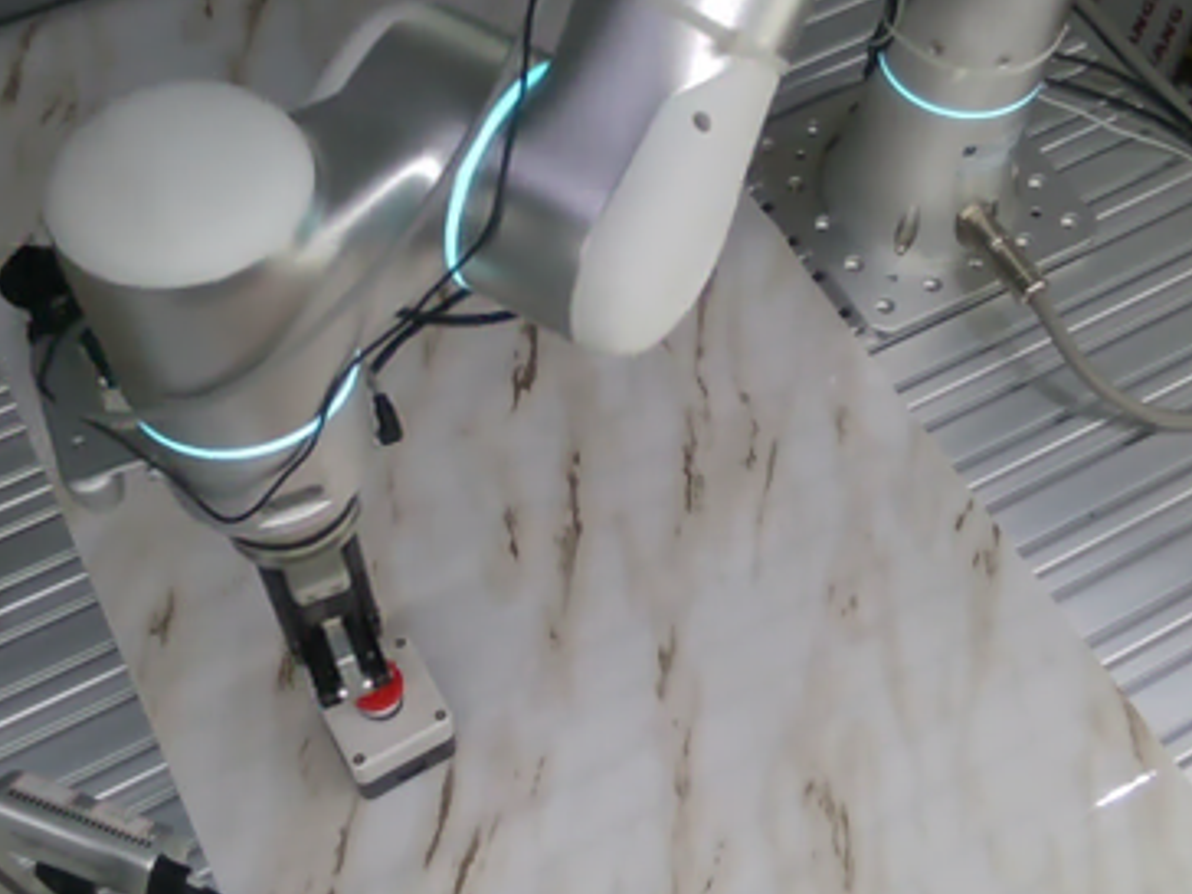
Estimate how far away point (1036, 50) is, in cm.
105.0
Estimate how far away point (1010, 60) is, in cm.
104.6
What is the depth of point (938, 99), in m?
1.085
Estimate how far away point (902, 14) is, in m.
1.059
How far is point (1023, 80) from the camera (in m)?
1.074
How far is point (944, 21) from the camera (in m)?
1.027
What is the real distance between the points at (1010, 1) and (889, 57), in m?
0.117
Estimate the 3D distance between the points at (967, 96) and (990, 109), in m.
0.025
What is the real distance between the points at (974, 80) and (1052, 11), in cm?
6.9
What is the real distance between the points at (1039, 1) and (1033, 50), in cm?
5.2
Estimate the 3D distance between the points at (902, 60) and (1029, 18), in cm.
10.0
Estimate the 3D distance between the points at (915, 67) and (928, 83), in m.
0.015
